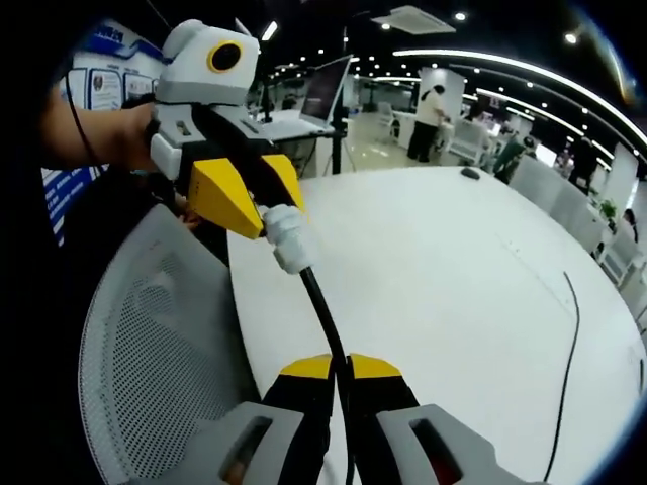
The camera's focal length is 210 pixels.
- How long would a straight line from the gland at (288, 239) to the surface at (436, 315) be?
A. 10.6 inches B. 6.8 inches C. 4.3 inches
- A
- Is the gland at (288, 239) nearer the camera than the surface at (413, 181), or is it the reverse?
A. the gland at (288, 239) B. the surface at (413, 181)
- A
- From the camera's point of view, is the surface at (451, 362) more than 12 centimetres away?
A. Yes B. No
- A
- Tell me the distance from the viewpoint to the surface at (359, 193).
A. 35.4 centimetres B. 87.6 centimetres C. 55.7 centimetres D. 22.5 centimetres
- C
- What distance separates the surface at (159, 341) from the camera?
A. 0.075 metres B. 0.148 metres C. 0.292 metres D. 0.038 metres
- B
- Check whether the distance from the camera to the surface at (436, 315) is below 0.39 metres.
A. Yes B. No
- A
